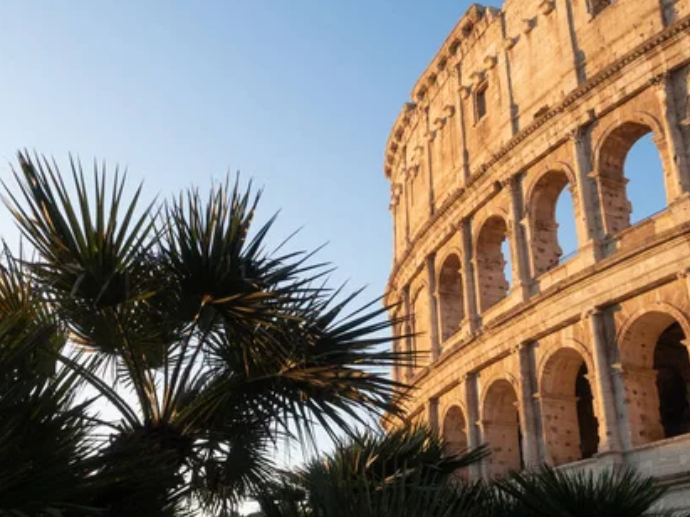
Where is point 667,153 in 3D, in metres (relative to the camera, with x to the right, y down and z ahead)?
(6.05, -1.97, 16.36)

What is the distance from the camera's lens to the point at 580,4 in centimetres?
1966

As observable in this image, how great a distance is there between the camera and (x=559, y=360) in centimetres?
1793

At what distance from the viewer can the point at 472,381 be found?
20.8 meters

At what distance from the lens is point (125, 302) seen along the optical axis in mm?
6745

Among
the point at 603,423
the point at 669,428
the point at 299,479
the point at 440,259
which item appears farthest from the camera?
the point at 440,259

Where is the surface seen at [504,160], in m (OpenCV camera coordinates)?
(3.76, -2.32, 20.63)

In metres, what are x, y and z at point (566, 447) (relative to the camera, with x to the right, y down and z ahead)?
(4.49, 3.82, 17.81)

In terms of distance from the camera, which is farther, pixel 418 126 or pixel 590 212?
pixel 418 126

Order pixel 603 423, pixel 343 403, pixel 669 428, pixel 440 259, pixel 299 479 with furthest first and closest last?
1. pixel 440 259
2. pixel 669 428
3. pixel 603 423
4. pixel 343 403
5. pixel 299 479

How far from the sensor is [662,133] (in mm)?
16614

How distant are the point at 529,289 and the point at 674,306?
13.5 feet

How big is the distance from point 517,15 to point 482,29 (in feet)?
5.49

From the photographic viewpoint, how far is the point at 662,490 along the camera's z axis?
8949mm

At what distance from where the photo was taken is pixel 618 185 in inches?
710

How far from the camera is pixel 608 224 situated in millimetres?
17431

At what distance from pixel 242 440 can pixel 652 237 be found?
11.2 meters

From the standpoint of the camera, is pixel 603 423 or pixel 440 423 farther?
pixel 440 423

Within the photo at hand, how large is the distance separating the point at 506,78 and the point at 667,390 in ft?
27.6

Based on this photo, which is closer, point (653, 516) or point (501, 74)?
point (653, 516)

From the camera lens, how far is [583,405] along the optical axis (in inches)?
830

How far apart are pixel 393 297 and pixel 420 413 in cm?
576

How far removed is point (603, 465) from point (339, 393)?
1013 centimetres
